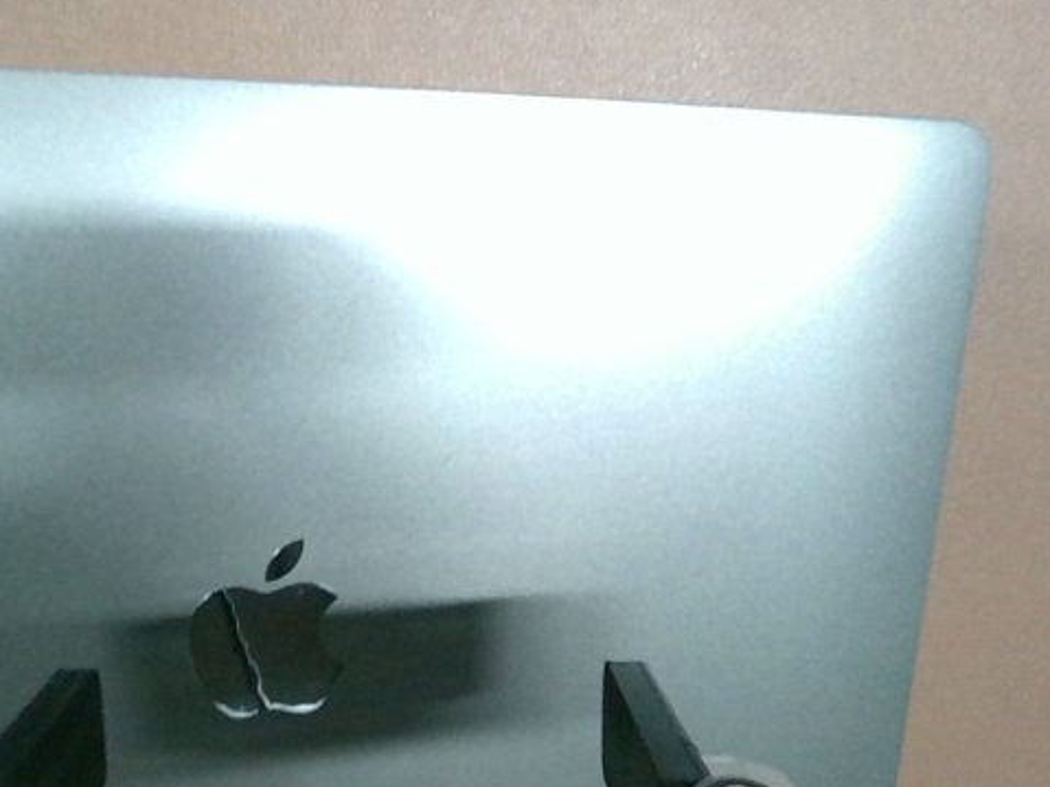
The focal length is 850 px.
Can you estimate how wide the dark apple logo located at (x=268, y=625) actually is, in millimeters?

27 millimeters

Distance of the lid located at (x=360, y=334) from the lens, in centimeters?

16.6 centimeters

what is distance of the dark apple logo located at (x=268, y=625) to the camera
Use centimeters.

17.3 centimeters

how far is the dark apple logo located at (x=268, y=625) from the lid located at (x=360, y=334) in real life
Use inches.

2.5 inches

